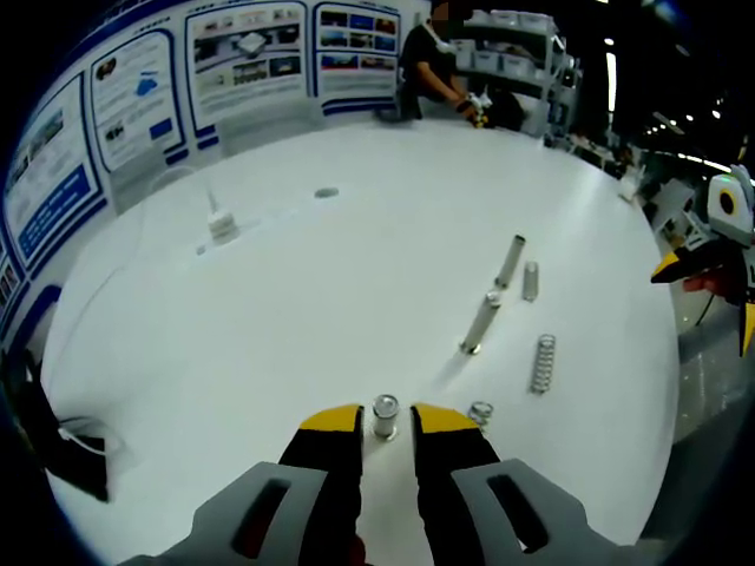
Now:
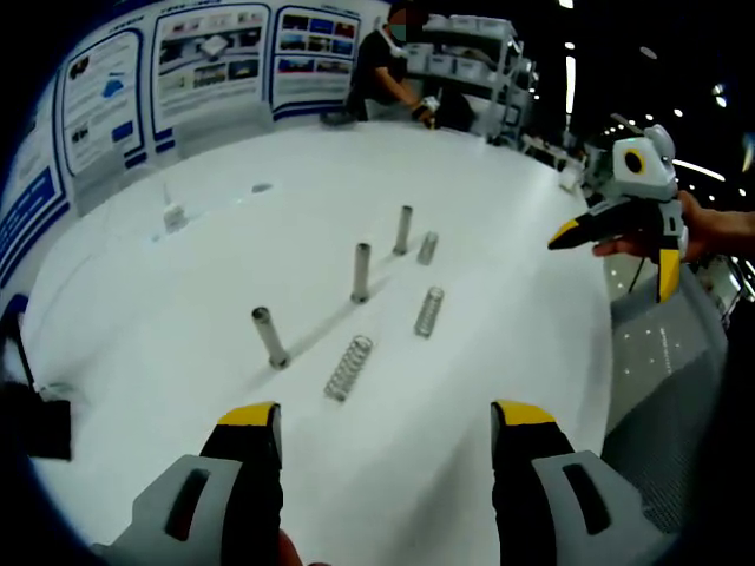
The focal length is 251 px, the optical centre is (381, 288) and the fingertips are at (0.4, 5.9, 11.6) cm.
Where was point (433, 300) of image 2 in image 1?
[545, 348]
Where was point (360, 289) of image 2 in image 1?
[473, 340]
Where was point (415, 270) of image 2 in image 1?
[521, 309]
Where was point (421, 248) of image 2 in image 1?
[523, 280]
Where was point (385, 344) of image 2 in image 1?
[503, 407]
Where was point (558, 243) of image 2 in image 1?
[659, 277]
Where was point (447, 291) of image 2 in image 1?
[558, 337]
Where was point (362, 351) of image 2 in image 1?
[484, 418]
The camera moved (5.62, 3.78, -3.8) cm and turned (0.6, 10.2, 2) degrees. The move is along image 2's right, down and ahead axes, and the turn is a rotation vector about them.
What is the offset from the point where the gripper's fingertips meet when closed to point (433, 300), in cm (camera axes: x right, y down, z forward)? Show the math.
Same point in image 1: (545, 348)
Lens distortion: too large to triangulate
Estimated depth: about 22.8 cm
Right of the camera = (x - centre x) * depth / focal length = (433 - 381) * 22.8 / 251 = 4.7 cm
Down from the camera = (y - centre y) * depth / focal length = (300 - 288) * 22.8 / 251 = 1.1 cm
From the fingertips = (right, down, depth) - fingertips = (4.7, 1.1, 22.8) - (0.4, 5.9, 11.6) = (4.3, -4.8, 11.2) cm
If I closed now, would that point be between the fingertips? no
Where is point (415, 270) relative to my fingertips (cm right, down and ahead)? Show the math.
Same point in image 1: (521, 309)
Lens distortion: too large to triangulate
Estimated depth: about 27.0 cm
Right of the camera = (x - centre x) * depth / focal length = (415 - 381) * 27.0 / 251 = 3.7 cm
Down from the camera = (y - centre y) * depth / focal length = (270 - 288) * 27.0 / 251 = -1.9 cm
From the fingertips = (right, down, depth) - fingertips = (3.7, -1.9, 27.0) - (0.4, 5.9, 11.6) = (3.3, -7.8, 15.4) cm
If I closed now, would that point be between the fingertips? no
